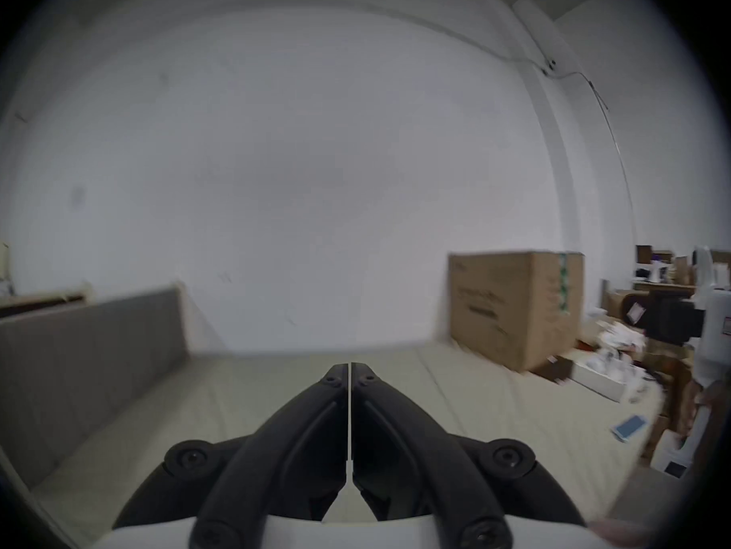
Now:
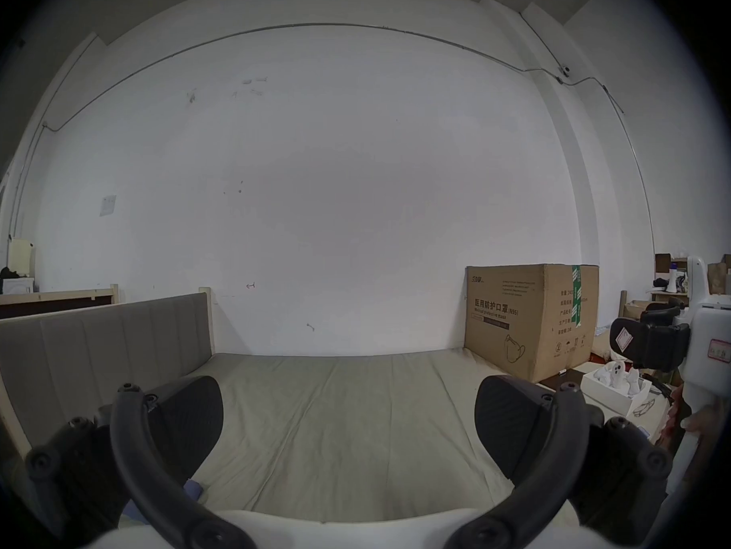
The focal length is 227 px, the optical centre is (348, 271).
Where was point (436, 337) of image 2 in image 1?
[419, 328]
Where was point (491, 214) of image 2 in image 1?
[474, 202]
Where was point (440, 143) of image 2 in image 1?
[423, 130]
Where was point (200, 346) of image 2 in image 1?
[173, 345]
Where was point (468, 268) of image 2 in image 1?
[451, 256]
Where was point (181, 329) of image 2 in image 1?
[154, 328]
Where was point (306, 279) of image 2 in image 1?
[284, 270]
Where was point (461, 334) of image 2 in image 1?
[446, 323]
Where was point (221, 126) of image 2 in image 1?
[196, 111]
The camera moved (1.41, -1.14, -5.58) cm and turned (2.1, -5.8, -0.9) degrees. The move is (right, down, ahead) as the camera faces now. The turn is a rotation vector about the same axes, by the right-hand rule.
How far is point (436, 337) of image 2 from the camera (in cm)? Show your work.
In image 1: (419, 328)
Lens distortion: small
Without the rotation = (419, 328) rotated by (-2.1, 5.8, 0.9) degrees = (445, 341)
Shift in x = 445 - 436 = 9 px, too small to triangulate
Estimated depth: about 124.9 cm
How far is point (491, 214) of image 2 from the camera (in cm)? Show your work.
In image 1: (474, 202)
Lens distortion: too large to triangulate
Estimated depth: about 127.8 cm
